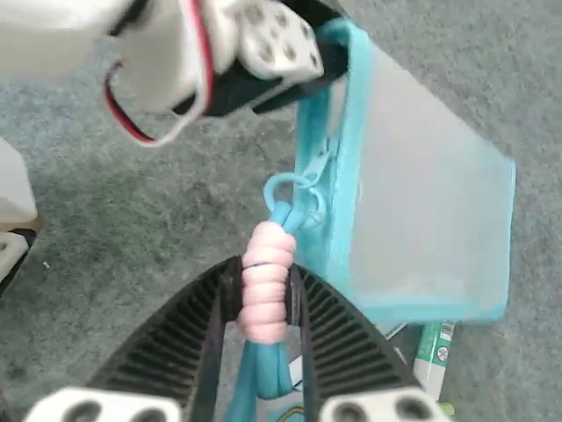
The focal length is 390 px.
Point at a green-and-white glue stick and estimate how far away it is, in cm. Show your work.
Location: (430, 364)
Edges: (416, 356), (446, 362)
Span in the image = √((446 - 416)² + (362 - 356)²) = 31 px
Actual span ≈ 2.1 cm
Depth = focal length · actual span / span in the image = 390 · 2.1 / 31 = 26.4 cm
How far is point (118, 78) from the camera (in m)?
0.273
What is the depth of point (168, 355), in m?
0.089
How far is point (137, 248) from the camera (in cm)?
25.2
